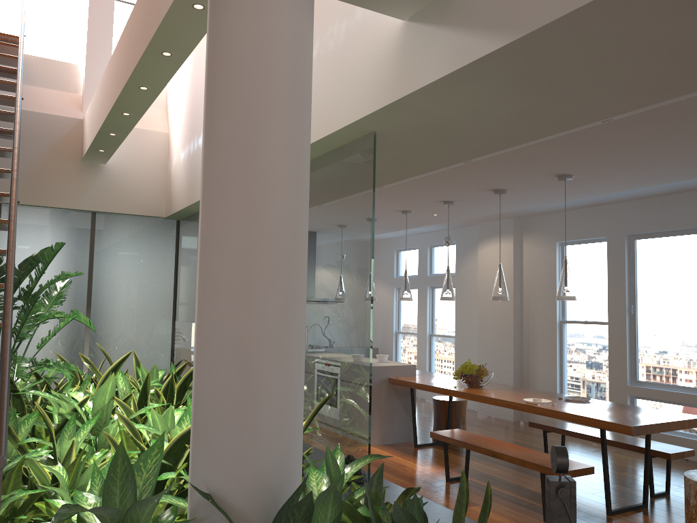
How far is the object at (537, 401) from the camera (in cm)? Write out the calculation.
Edge pixels: (523, 400), (551, 402)
Real size ≈ 23.5 cm
Size in the image = √((551 − 523)² + (402 − 400)²) = 28 px
Focal length ≈ 600 px
Distance from the camera = focal length × real size / size in the image = 600 × 23.5 / 28 = 503.6 cm
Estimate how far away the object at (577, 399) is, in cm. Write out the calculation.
Edge pixels: (563, 398), (590, 400)
Real size ≈ 23.1 cm
Size in the image = √((590 − 563)² + (400 − 398)²) = 27 px
Distance from the camera = focal length × real size / size in the image = 600 × 23.1 / 27 = 513.3 cm
